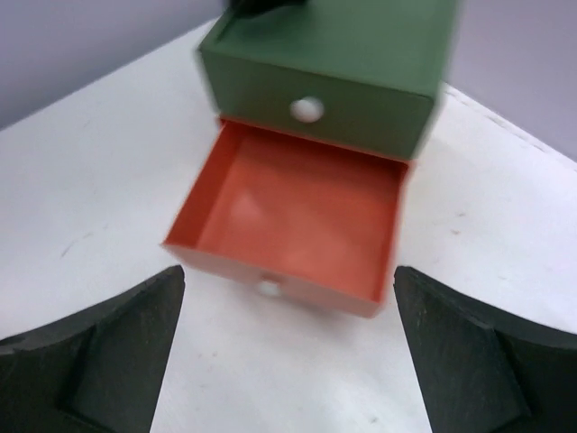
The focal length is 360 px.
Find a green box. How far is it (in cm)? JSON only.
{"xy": [370, 59], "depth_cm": 25.8}
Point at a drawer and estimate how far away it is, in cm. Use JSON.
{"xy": [287, 216], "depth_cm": 35.9}
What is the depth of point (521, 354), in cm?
6.8
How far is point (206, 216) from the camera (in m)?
0.351
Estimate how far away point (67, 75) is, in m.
0.587
